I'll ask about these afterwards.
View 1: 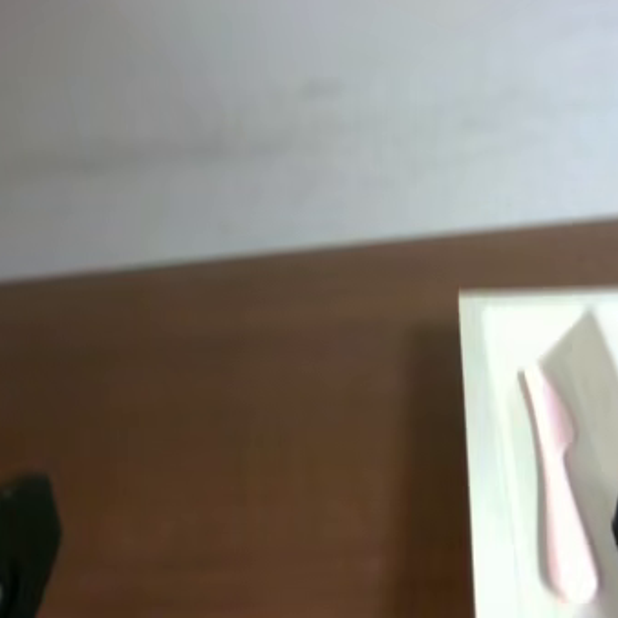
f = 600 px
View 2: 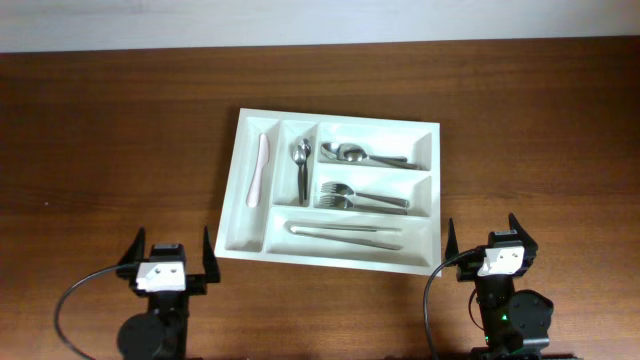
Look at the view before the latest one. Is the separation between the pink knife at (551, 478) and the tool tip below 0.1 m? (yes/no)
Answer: no
